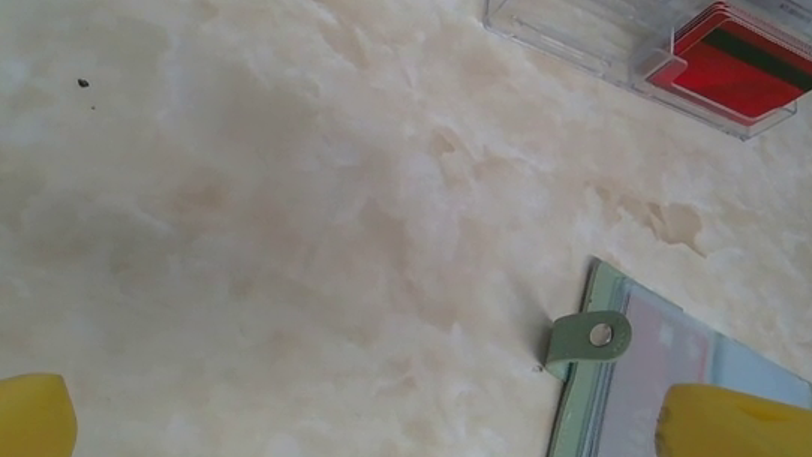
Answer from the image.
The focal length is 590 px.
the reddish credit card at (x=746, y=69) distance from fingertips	0.33 meters
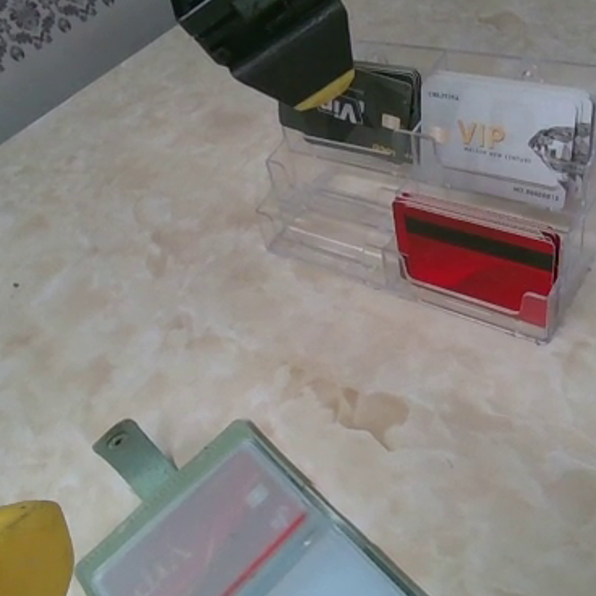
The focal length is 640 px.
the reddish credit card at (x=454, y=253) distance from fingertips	0.25 meters
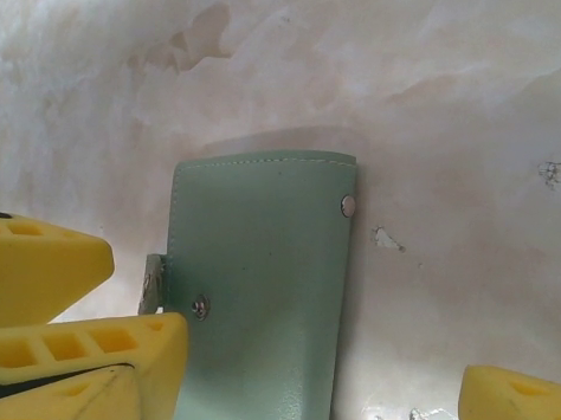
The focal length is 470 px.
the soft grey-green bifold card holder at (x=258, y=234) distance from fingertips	0.07 meters
